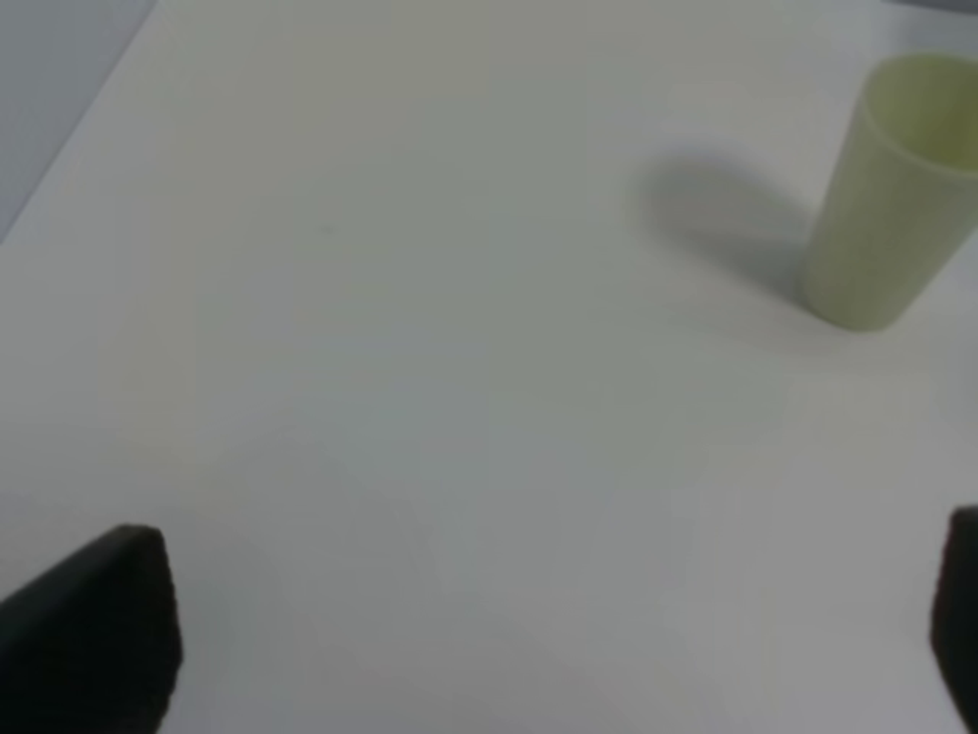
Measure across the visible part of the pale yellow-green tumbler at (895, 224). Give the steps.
Actual size ≈ 12.9 cm
Endpoints: (859, 331), (954, 57)
Apparent size = √((954 − 859)² + (331 − 57)²) = 290 px
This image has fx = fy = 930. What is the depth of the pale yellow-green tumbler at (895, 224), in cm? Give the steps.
Depth = focal length × actual size / apparent size = 930 × 12.9 / 290 = 41.4 cm
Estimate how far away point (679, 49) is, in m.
0.614
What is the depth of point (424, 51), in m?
0.605
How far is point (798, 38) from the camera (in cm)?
62.6
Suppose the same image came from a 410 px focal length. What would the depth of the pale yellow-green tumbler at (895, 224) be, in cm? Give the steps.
Depth = focal length × actual size / apparent size = 410 × 12.9 / 290 = 18.2 cm
